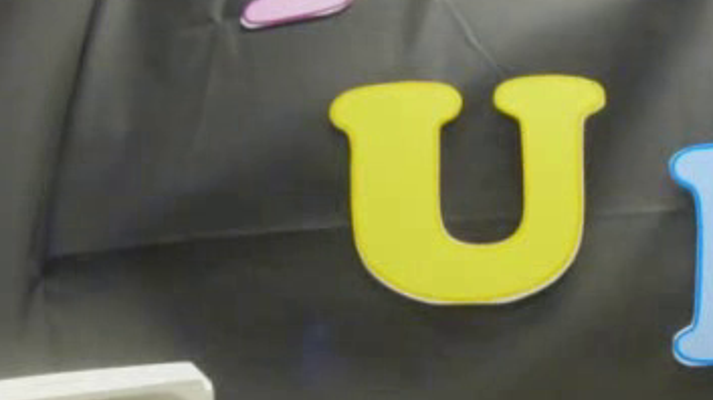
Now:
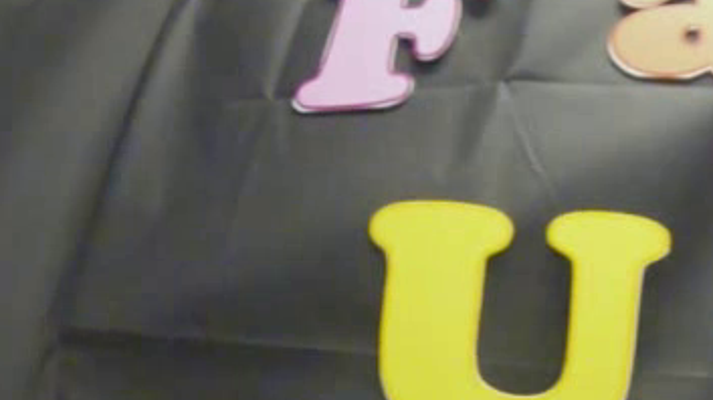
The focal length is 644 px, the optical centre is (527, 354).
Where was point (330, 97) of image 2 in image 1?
[276, 12]
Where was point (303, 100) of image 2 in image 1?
[251, 17]
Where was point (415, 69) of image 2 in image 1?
out of view
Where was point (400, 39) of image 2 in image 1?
out of view
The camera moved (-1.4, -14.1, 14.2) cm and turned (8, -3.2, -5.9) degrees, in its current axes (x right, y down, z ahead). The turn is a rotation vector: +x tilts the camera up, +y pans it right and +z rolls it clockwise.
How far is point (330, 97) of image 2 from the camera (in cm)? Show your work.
In image 1: (276, 12)
Lens distortion: too large to triangulate
Estimated depth ≈ 76.0 cm
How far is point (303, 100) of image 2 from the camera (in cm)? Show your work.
In image 1: (251, 17)
Lens distortion: too large to triangulate
Estimated depth ≈ 76.3 cm
